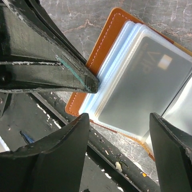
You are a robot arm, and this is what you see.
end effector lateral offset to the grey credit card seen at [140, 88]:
1.7 centimeters right
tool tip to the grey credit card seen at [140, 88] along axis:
1.6 centimeters
